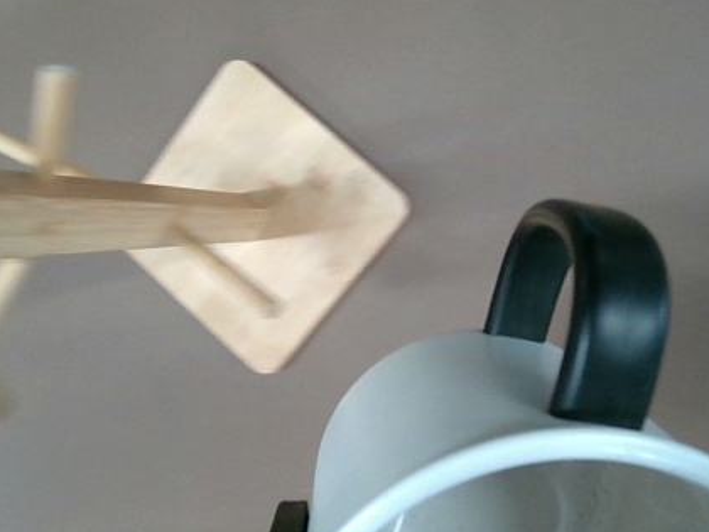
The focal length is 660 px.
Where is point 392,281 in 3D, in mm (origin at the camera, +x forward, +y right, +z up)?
(445, 26, -11)

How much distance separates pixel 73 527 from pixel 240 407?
0.623 feet

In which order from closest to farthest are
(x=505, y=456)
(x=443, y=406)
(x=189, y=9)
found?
1. (x=505, y=456)
2. (x=443, y=406)
3. (x=189, y=9)

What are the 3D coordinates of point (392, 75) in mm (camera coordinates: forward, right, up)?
(437, 25, 124)

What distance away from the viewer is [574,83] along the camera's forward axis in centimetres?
41.0

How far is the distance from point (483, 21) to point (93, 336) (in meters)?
0.362

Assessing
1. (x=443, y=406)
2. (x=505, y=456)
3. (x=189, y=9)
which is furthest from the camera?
(x=189, y=9)

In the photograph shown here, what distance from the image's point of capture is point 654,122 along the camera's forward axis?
15.76 inches

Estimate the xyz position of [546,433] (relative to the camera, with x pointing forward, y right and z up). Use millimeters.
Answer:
(99, 30, -26)

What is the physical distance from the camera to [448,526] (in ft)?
0.596

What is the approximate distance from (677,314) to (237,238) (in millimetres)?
279

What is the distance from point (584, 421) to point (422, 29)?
1.214 ft

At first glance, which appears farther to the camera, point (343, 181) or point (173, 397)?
point (173, 397)

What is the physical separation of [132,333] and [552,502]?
390mm

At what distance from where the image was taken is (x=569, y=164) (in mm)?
414

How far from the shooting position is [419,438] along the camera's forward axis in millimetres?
112

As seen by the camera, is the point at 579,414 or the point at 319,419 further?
the point at 319,419

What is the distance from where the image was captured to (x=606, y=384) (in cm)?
10.4

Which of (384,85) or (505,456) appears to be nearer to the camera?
(505,456)

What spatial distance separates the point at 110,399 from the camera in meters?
0.505

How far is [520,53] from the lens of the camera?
1.369ft

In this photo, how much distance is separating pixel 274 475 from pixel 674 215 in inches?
12.75

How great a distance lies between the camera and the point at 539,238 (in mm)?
144
